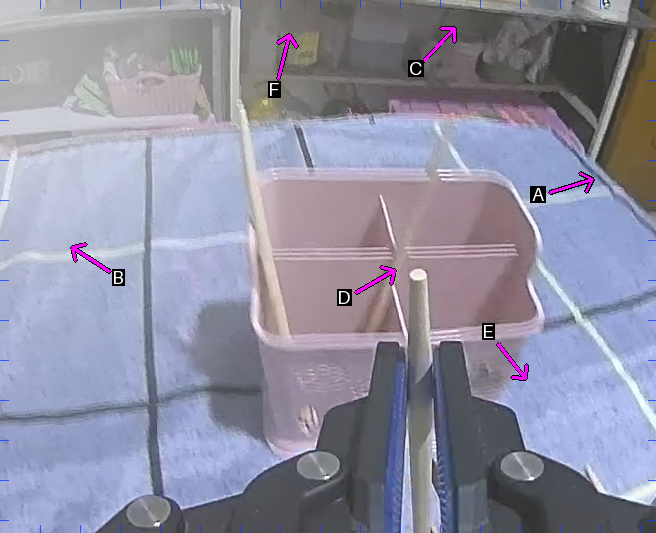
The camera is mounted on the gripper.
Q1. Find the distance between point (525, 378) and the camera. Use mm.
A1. 367 millimetres, roughly.

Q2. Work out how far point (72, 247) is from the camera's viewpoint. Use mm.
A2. The camera is 442 millimetres from point (72, 247).

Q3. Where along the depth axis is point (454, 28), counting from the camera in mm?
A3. Maybe 1516 millimetres.

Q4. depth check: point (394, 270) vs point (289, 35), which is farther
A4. Point (289, 35).

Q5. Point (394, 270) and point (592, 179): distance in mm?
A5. I'd say 400 millimetres.

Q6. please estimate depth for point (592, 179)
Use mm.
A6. Maybe 568 millimetres.

